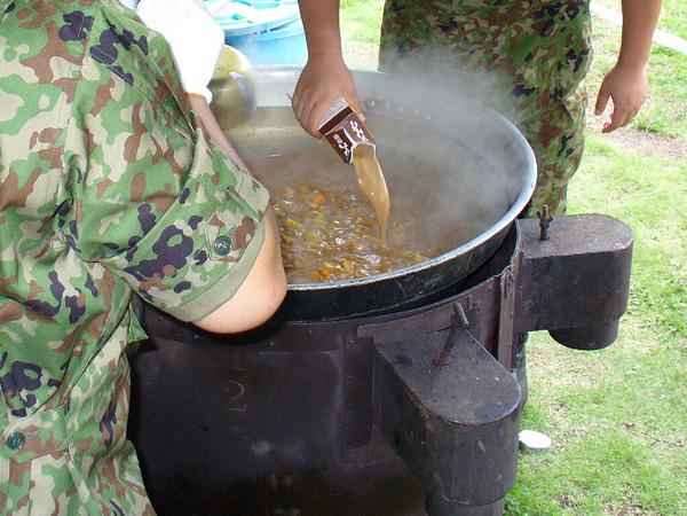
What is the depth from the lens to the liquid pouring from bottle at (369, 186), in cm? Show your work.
Edges: (355, 147), (385, 242)
Physical size across the line of sight ≈ 30.1 cm
Size in the image = √((385 - 355)² + (242 - 147)²) = 100 px
Focal length ≈ 820 px
Depth = focal length · physical size / size in the image = 820 · 30.1 / 100 = 246.8 cm
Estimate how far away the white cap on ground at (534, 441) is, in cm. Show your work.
Edges: (518, 439), (551, 443)
Physical size across the line of sight ≈ 14.1 cm
Size in the image = √((551 - 518)² + (443 - 439)²) = 33 px
Depth = focal length · physical size / size in the image = 820 · 14.1 / 33 = 350.4 cm
